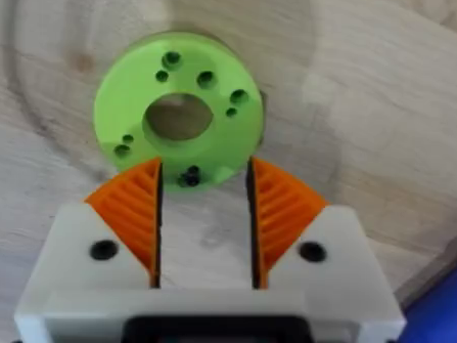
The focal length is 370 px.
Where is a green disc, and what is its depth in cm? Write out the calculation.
Pixel: (179, 62)
Opposite edges: (104, 78), (258, 143)
Size in the image = sqrt((258 - 104)^2 + (143 - 78)^2) = 167 px
True size: about 8.5 cm
Distance from the camera = focal length * true size / size in the image = 370 * 8.5 / 167 = 18.8 cm
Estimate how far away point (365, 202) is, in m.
0.247
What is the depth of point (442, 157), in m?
0.231
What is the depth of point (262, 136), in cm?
22.1
